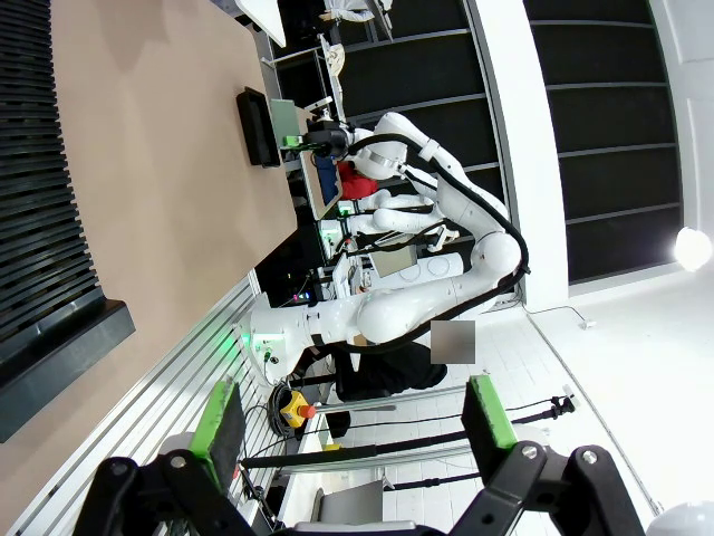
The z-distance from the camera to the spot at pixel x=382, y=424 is 3.30 metres.
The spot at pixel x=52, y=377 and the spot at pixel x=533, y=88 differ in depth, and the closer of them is the spot at pixel x=52, y=377.
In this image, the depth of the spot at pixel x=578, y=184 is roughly 4.51 metres.
